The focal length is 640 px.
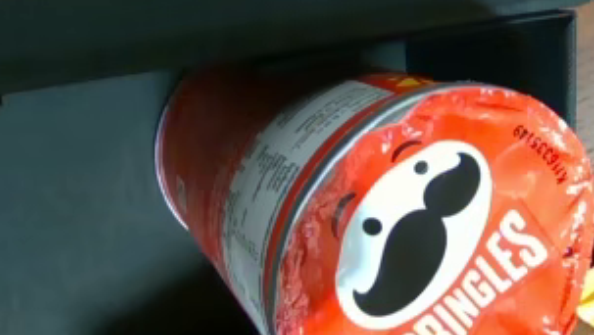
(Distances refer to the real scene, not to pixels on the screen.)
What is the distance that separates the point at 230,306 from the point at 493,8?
130mm

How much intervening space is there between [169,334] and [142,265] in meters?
0.025

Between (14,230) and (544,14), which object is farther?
(14,230)

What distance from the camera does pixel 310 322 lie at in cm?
10.8

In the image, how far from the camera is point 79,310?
0.192m

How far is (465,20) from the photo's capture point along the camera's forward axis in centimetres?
12.3

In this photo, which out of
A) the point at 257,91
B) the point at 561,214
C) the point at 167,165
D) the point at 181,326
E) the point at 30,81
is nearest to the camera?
the point at 30,81

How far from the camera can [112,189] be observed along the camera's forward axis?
187 mm

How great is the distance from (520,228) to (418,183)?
0.027 meters

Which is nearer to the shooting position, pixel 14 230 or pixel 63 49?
pixel 63 49

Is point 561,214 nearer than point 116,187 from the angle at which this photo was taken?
Yes

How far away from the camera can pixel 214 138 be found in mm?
144

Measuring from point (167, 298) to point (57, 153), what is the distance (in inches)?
2.16

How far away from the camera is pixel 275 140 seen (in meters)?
0.120

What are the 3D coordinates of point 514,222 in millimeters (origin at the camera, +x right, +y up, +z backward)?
(43, -11, -122)

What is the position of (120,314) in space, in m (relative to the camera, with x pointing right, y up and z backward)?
(-0.051, -0.043, -0.197)

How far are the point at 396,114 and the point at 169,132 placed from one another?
89 mm

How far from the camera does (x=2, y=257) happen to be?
181mm

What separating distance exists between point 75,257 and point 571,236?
13.4 cm

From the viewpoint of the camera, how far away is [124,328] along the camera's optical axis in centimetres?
19.9

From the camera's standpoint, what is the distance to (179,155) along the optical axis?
0.539 feet

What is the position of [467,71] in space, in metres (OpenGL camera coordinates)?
(0.045, 0.025, -0.163)

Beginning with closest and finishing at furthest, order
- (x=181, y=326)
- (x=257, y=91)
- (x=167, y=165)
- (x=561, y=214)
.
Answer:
1. (x=561, y=214)
2. (x=257, y=91)
3. (x=167, y=165)
4. (x=181, y=326)
